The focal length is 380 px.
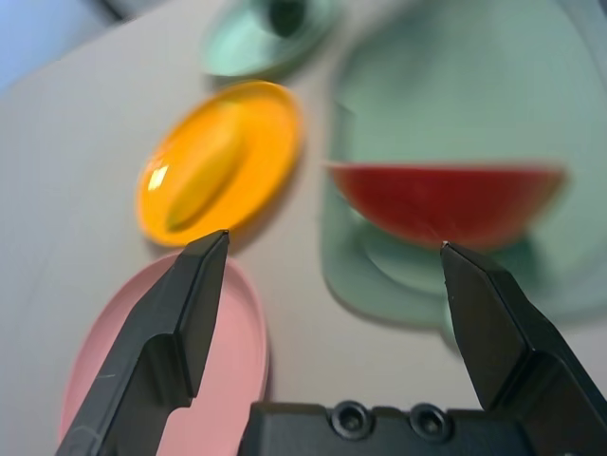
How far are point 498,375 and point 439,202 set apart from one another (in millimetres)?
126

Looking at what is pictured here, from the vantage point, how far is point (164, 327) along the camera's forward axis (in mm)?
79

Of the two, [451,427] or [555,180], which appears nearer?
[451,427]

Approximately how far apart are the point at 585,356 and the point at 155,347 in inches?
8.45

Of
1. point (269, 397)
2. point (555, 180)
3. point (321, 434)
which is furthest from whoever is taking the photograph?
point (269, 397)

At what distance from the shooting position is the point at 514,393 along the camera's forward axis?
0.083m

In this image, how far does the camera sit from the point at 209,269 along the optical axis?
10.1cm

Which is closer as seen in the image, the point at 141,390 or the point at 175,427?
the point at 141,390

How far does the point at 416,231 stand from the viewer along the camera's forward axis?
0.223 metres

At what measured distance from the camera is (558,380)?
0.073 m

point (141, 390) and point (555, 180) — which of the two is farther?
point (555, 180)

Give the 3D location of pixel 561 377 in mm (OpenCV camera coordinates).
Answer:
(51, 29, 73)

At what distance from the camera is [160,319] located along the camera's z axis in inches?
3.18

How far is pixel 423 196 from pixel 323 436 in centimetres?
16.6

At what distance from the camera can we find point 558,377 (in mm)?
73

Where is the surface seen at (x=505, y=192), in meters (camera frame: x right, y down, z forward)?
(0.096, -0.018, 0.177)

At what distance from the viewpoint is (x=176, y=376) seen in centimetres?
8.5

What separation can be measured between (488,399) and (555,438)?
0.018 metres

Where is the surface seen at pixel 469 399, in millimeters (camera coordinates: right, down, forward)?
(92, 93, 205)

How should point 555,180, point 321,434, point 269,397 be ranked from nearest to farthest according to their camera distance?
point 321,434 < point 555,180 < point 269,397

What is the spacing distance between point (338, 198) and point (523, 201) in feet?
0.540

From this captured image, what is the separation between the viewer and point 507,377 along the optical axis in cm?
8.4

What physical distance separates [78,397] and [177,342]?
343 millimetres
